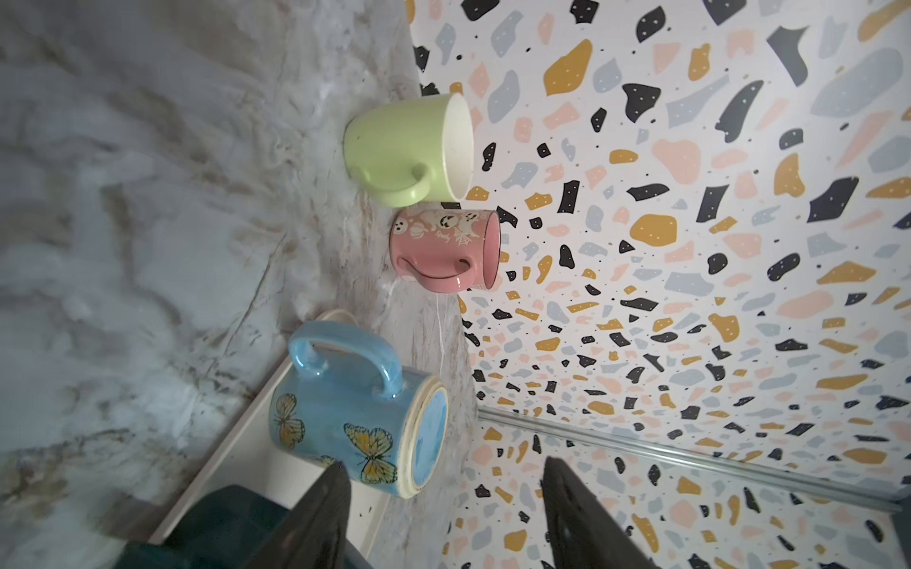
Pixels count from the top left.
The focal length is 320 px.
To point directly at the green mug at (399, 148), which way does the arm need to shift in the wrist camera view, upward or downward?
a. down
b. up
b
Along the tool's pointing axis, how far past the tip is the blue butterfly mug at (340, 408)?
a. 45 millimetres
b. 106 millimetres
c. 69 millimetres
b
For the green mug at (399, 148), what's the left/right correction for the gripper?
a. 38 millimetres left
b. 38 millimetres right
a
